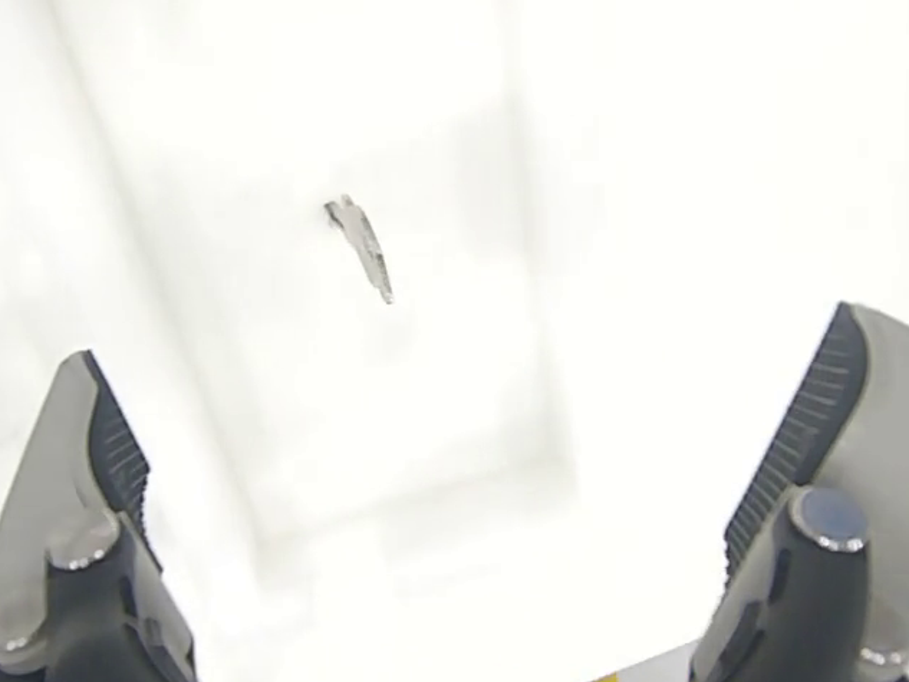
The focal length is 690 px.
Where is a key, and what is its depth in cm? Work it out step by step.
Location: (361, 249)
Edge pixels: (336, 199), (393, 288)
Apparent span = sqrt((393 - 336)**2 + (288 - 199)**2) = 106 px
Actual span ~ 3.7 cm
Distance = focal length * actual span / apparent span = 690 * 3.7 / 106 = 24.1 cm
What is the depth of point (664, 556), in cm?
35.6
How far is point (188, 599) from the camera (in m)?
0.292
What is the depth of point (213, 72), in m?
0.205
